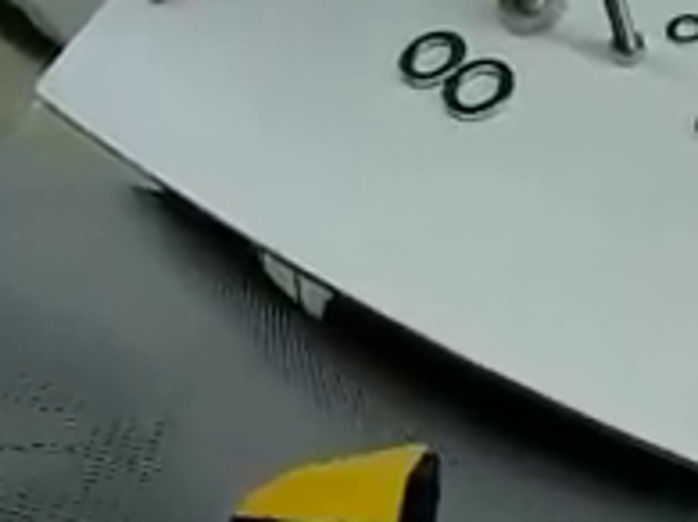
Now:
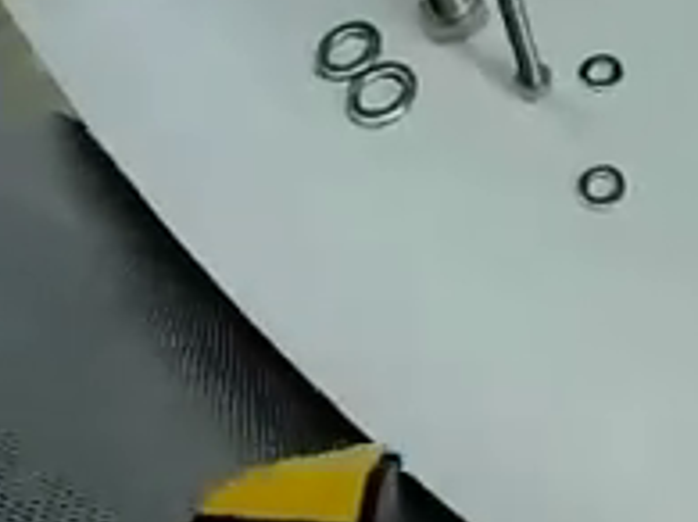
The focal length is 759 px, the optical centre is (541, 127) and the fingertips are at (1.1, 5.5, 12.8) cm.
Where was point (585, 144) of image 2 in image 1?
[692, 92]
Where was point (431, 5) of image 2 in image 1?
[511, 0]
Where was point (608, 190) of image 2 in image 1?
out of view
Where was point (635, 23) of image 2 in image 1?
out of view
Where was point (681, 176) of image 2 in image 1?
out of view
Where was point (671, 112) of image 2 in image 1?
out of view
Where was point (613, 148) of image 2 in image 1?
out of view
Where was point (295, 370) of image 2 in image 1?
[452, 357]
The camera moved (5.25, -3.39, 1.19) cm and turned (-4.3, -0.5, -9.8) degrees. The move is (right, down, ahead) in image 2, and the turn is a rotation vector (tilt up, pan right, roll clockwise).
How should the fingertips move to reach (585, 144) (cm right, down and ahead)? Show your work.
In image 1: (692, 92)
Lens distortion: small
Without the rotation = (692, 92) rotated by (4.3, 0.5, 9.8) degrees = (708, 62)
Disparity in x = 708 − 585 = 123 px
Pixels from centre = 708 − 541 = 167 px
Depth = (focal length × move right − pixels from centre × move ahead) ÷ disparity = (759 × 5.25 − 167 × 1.19) ÷ 123 = (3984.75 − 198.73) ÷ 123 = 3786.02 ÷ 123 = 30.8 cm
Right of the camera = (x − centre x) × depth ÷ focal length = (585 − 541) × 30.8 ÷ 759 = 1.8 cm
Down from the camera = (y − centre y) × depth ÷ focal length = (144 − 127) × 30.8 ÷ 759 = 0.7 cm
Offset = (right, down, depth) − fingertips = (1.8, 0.7, 30.8) − (1.1, 5.5, 12.8) = (0.7, -4.8, 18.0) cm
Is that point where the fingertips would close? no
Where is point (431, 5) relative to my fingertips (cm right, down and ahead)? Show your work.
In image 1: (511, 0)
Lens distortion: small
Without the rotation = (511, 0) rotated by (4.3, 0.5, 9.8) degrees = (544, -62)
Disparity in x = 544 − 431 = 113 px
Pixels from centre = 544 − 541 = 3 px
Depth = (focal length × move right − pixels from centre × move ahead) ÷ disparity = (759 × 5.25 − 3 × 1.19) ÷ 113 = (3984.75 − 3.57) ÷ 113 = 3981.18 ÷ 113 = 35.2 cm
Right of the camera ≈ -5.2 cm
Down from the camera ≈ -5.8 cm
Offset = (right, down, depth) − fingertips = (-5.2, -5.8, 35.2) − (1.1, 5.5, 12.8) = (-6.3, -11.3, 22.4) cm
Is that point where the fingertips would close? no
